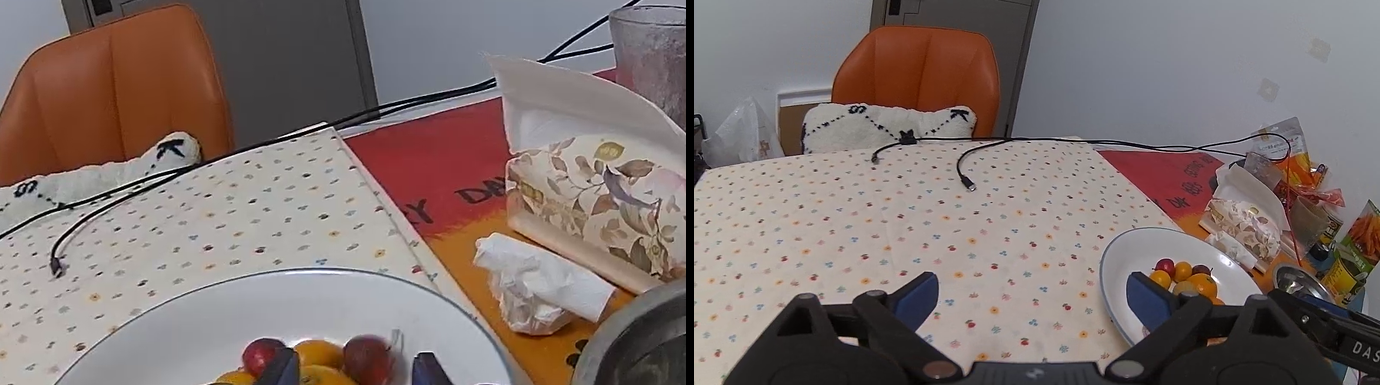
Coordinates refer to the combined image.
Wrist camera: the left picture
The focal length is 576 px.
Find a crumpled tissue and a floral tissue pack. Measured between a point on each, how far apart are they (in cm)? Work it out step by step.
Crumpled tissue: pixel (537, 287), depth ≈ 25.9 cm
Floral tissue pack: pixel (614, 187), depth ≈ 27.5 cm
Difference across the image ≈ 6.8 cm
Depth difference = 27.5 − 25.9 = 1.6 cm
Straight-line distance = √(difference across the image² + depth difference²) = √(6.8² + 1.6²) = 7.0 cm
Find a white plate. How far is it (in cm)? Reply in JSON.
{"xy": [184, 317], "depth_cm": 28.3}
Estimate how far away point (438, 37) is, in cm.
132.4
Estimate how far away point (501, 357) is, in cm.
20.9
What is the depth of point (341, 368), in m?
0.250
